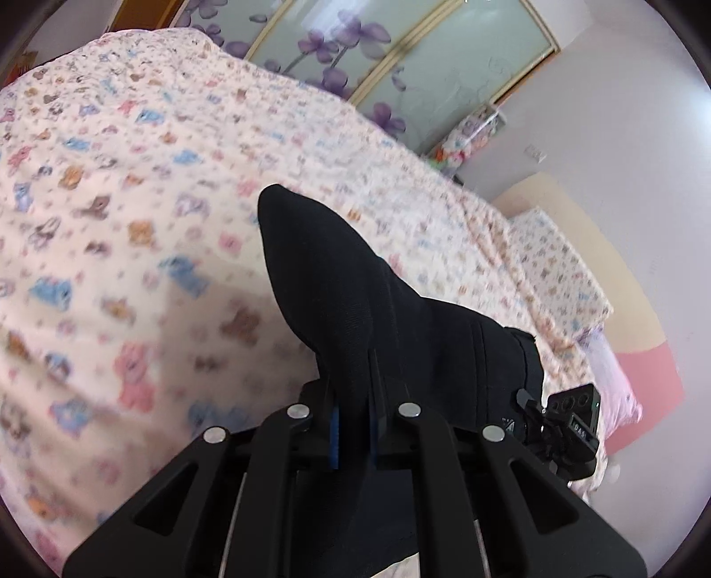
- Which of the bed seen at (133, 200) or the spot at pixel (573, 215) is the shorter distance from the camera?
- the bed seen at (133, 200)
- the depth at the spot at pixel (192, 214)?
- 0.244 m
- How far does the spot at pixel (192, 214) sit from the bed seen at (133, 200)?
- 0.072 m
